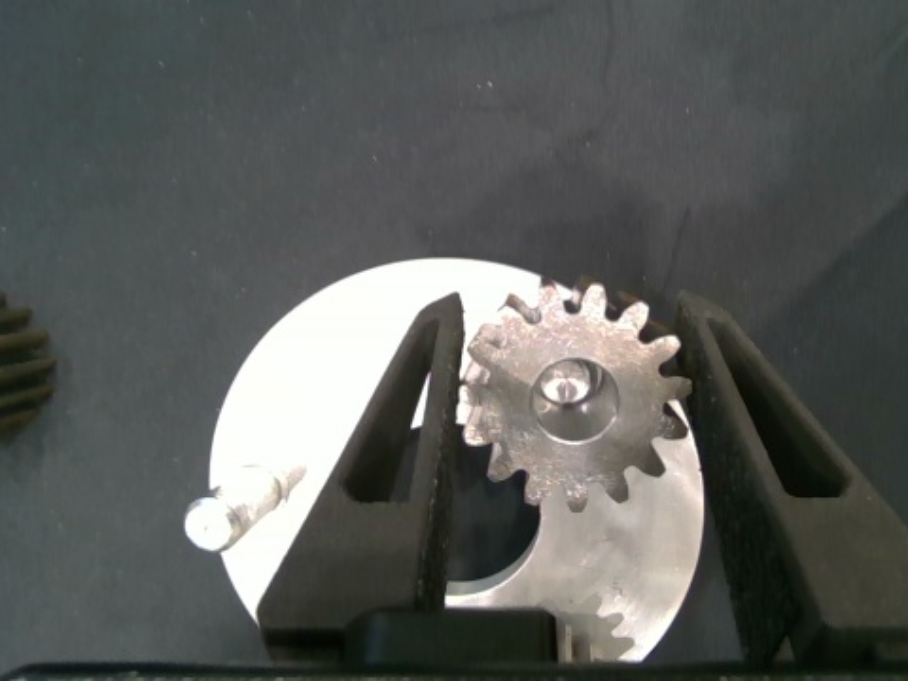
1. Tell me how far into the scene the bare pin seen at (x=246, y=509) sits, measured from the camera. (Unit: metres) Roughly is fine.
It's 0.16 m away.
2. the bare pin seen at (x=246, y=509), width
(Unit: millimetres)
That'd be about 14 mm.
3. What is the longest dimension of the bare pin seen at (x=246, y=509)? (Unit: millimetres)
Probably 30 mm.
